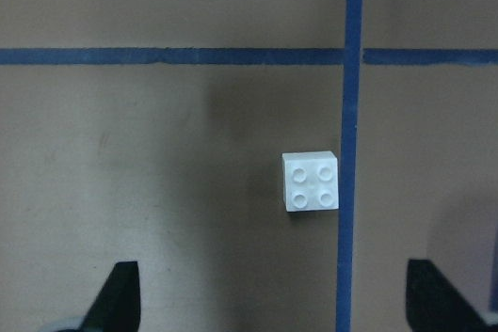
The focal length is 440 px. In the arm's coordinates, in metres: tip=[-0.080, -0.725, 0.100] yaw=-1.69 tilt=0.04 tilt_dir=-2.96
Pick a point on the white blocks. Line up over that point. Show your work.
White blocks: at (310, 181)
Where the gripper would land: (260, 179)
Offset right in the image ≈ 0.027 m
Offset up in the image ≈ 0.003 m
Image right, in the arm's axes = (cos(yaw), sin(yaw)) = (cos(-1.69), sin(-1.69)) = (-0.119, -0.993)
Image up, in the arm's axes = (-sin(yaw), cos(yaw)) = (0.993, -0.119)
Move = offset right × image right + offset up × image up = 0.027 × (-0.119, -0.993) + 0.003 × (0.993, -0.119) = (0.000, -0.027) m
Target = tip + move = (-0.080, -0.725) + (0.000, -0.027) = (-0.080, -0.752) m
Length of the move = √(0.000² + (-0.027)²) = 0.027 m
Lined up already (within 0.02 m)? 0.027 ≥ 0.02, so no
